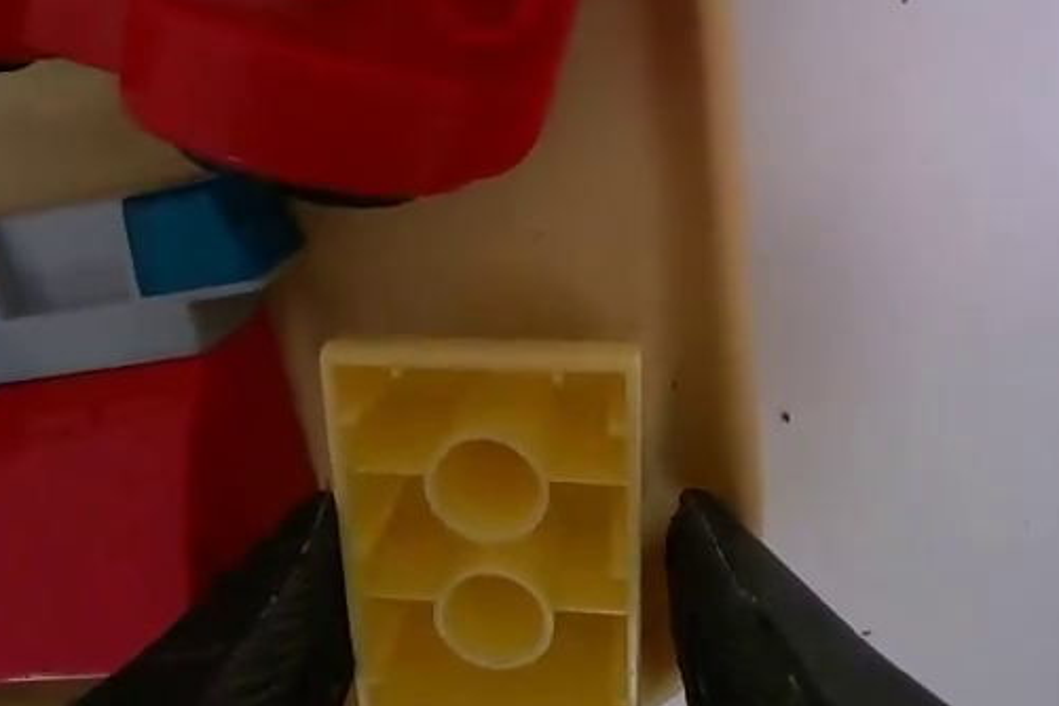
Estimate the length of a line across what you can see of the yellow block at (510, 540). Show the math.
Physical size ≈ 3.1 cm
Opposite edges: (343, 540), (639, 540)
Size in pixels = 639 − 343 = 296 px
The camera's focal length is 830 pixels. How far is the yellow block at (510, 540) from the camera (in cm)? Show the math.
Depth = focal length × physical size / size in pixels = 830 × 3.1 / 296 = 8.7 cm
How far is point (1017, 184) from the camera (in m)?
0.093
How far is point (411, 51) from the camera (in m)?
0.073
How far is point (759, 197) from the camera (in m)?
0.098
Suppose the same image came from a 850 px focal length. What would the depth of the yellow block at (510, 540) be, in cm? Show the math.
Depth = focal length × physical size / size in pixels = 850 × 3.1 / 296 = 8.9 cm
